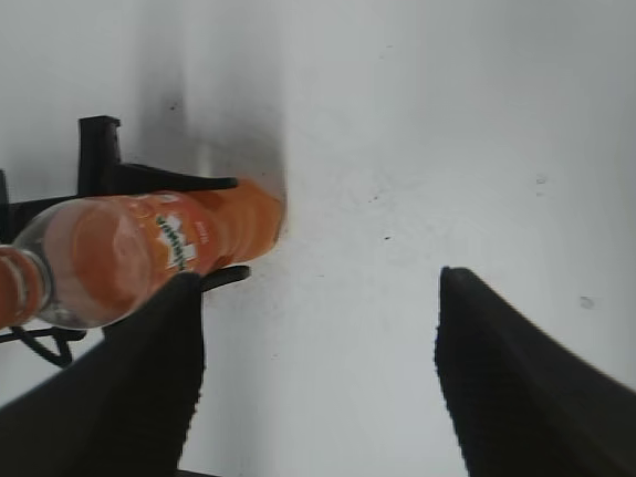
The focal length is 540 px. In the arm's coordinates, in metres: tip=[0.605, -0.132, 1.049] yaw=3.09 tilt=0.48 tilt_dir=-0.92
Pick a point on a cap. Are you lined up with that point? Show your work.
Cap: pixel (6, 278)
Where the gripper would land: (436, 213)
Offset right in the image: about -0.127 m
Offset up in the image: about -0.007 m
Image right, in the arm's axes = (cos(yaw), sin(yaw)) = (cos(3.09), sin(3.09)) = (-0.999, 0.052)
Image up, in the arm's axes = (-sin(yaw), cos(yaw)) = (-0.052, -0.999)
Move = offset right * image right + offset up * image up = -0.127 * (-0.999, 0.052) + (-0.007) * (-0.052, -0.999) = (0.127, 0.000) m
Target = tip + move = (0.605, -0.132) + (0.127, 0.000) = (0.732, -0.132) m
Length of the move = sqrt(0.127^2 + 0.000^2) = 0.127 m
Lined up (within 0.02 m)? 0.127 >= 0.02, so no
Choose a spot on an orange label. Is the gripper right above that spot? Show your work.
Orange label: pixel (177, 228)
Where the gripper would land: (436, 213)
Offset right in the image: about -0.111 m
Offset up in the image: about 0.002 m
Image right, in the arm's axes = (cos(yaw), sin(yaw)) = (cos(3.09), sin(3.09)) = (-0.999, 0.052)
Image up, in the arm's axes = (-sin(yaw), cos(yaw)) = (-0.052, -0.999)
Move = offset right * image right + offset up * image up = -0.111 * (-0.999, 0.052) + 0.002 * (-0.052, -0.999) = (0.111, -0.008) m
Target = tip + move = (0.605, -0.132) + (0.111, -0.008) = (0.716, -0.140) m
Length of the move = sqrt(0.111^2 + (-0.008)^2) = 0.111 m
Lined up (within 0.02 m)? 0.111 >= 0.02, so no
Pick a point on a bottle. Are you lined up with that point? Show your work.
Bottle: pixel (92, 258)
Where the gripper would land: (436, 213)
Offset right in the image: about -0.122 m
Offset up in the image: about -0.005 m
Image right, in the arm's axes = (cos(yaw), sin(yaw)) = (cos(3.09), sin(3.09)) = (-0.999, 0.052)
Image up, in the arm's axes = (-sin(yaw), cos(yaw)) = (-0.052, -0.999)
Move = offset right * image right + offset up * image up = -0.122 * (-0.999, 0.052) + (-0.005) * (-0.052, -0.999) = (0.122, -0.001) m
Target = tip + move = (0.605, -0.132) + (0.122, -0.001) = (0.727, -0.133) m
Length of the move = sqrt(0.122^2 + (-0.001)^2) = 0.122 m
Lined up (within 0.02 m)? 0.122 >= 0.02, so no
